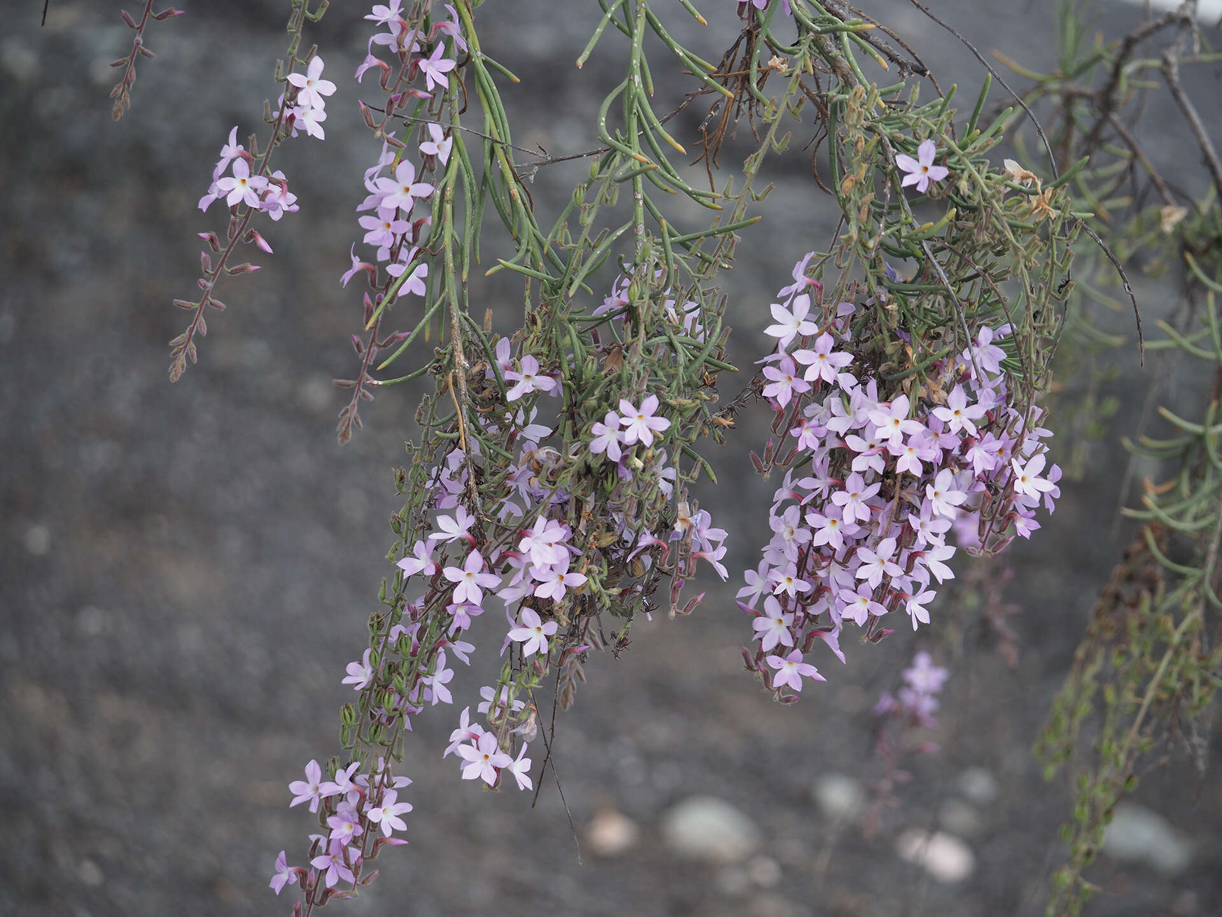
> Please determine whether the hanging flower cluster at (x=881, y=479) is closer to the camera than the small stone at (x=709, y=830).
Yes.
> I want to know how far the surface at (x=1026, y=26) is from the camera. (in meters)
Close to 0.816 meters.
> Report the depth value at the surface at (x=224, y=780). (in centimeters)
Depth: 73.7 centimeters.
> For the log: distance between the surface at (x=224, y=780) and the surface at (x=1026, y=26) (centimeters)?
Around 66.7 centimeters, point to point.
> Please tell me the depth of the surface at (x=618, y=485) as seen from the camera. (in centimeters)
About 32.8 centimeters from the camera.
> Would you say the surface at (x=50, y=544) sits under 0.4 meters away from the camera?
No.
